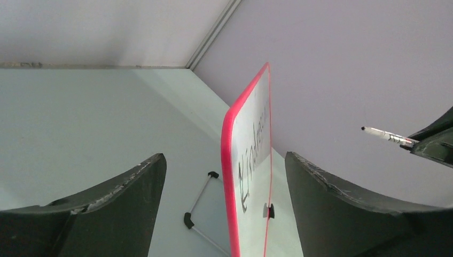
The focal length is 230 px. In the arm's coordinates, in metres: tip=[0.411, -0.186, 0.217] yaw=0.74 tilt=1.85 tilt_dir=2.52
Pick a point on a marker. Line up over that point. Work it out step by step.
Marker: at (401, 140)
Where the gripper would land: (225, 158)
Offset right in the picture ≈ 0.217 m
Offset up in the picture ≈ 0.122 m
Picture right, in the arm's axes = (cos(yaw), sin(yaw)) = (cos(0.74), sin(0.74)) = (0.738, 0.674)
Picture up, in the arm's axes = (-sin(yaw), cos(yaw)) = (-0.674, 0.738)
Move = offset right × picture right + offset up × picture up = 0.217 × (0.738, 0.674) + 0.122 × (-0.674, 0.738) = (0.078, 0.236) m
New position = tip + move = (0.411, -0.186) + (0.078, 0.236) = (0.489, 0.050) m
Length of the move = √(0.078² + 0.236²) = 0.249 m
Lined up before moving (within 0.02 m)? 0.249 ≥ 0.02, so no
